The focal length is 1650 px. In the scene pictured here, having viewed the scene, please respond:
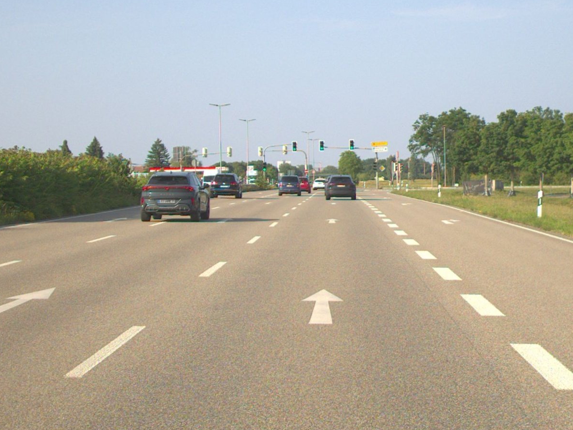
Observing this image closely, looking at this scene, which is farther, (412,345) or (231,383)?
(412,345)

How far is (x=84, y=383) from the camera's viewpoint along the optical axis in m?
12.0

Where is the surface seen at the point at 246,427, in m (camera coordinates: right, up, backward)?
(-0.24, -1.28, -10.03)

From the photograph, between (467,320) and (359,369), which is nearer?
(359,369)

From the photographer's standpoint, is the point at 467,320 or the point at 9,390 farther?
the point at 467,320

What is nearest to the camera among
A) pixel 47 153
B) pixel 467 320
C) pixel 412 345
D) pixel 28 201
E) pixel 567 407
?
pixel 567 407

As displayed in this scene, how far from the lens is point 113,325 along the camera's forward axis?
1656 cm

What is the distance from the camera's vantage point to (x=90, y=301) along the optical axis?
19.4m

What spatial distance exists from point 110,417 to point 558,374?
12.6ft

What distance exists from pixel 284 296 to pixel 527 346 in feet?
19.8

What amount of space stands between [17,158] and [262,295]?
3217 centimetres

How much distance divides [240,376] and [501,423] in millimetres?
2778

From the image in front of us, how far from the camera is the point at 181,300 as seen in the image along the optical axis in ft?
64.6

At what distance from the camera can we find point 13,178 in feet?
166

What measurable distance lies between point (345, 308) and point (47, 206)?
35132 millimetres

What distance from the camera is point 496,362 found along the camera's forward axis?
13395 millimetres

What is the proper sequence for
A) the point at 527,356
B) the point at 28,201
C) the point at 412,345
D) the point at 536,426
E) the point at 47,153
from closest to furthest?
the point at 536,426 → the point at 527,356 → the point at 412,345 → the point at 28,201 → the point at 47,153

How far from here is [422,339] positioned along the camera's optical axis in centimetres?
1532

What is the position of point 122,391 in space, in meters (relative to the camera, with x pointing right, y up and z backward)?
(-1.15, -1.23, -11.64)

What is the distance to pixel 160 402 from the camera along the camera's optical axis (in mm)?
11014

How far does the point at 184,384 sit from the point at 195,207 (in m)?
38.6

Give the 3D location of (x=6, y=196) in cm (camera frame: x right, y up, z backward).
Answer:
(-847, 56, -5015)

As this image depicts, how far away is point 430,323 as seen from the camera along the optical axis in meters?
17.0
